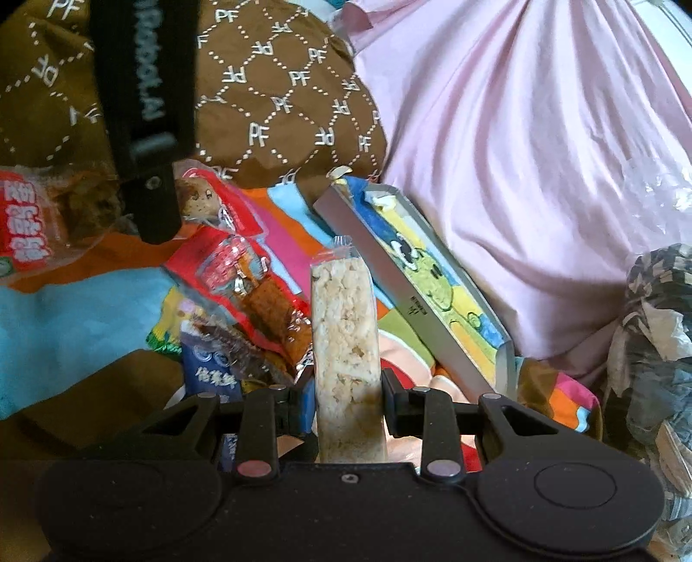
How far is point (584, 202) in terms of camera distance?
19.22 inches

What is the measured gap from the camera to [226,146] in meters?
0.270

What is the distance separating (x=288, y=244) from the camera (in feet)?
0.990

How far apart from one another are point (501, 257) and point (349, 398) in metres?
0.508

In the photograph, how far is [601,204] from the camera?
478mm

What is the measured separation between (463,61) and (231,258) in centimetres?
56.9

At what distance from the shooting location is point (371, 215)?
467 millimetres

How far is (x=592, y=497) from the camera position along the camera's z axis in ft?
0.126

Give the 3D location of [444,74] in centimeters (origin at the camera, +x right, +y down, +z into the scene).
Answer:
(17.3, -40.9, 46.9)

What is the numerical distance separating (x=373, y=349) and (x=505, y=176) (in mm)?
533

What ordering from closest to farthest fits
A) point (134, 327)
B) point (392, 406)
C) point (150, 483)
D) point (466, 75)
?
point (150, 483) < point (392, 406) < point (134, 327) < point (466, 75)

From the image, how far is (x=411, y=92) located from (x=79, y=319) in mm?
600

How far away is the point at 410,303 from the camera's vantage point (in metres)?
0.337

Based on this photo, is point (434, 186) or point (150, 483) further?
point (434, 186)

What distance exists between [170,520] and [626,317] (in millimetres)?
614

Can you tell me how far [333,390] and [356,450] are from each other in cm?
2.5

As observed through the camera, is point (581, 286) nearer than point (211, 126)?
No

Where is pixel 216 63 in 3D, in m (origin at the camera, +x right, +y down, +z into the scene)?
(-0.155, -0.273, 0.278)

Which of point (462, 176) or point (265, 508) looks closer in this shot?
point (265, 508)

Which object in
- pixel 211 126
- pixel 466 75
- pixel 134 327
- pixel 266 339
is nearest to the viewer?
pixel 134 327

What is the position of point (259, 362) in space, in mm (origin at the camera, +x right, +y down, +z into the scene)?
(-60, 42, 206)

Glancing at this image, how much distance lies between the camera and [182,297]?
0.621 feet

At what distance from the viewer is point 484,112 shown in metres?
0.509
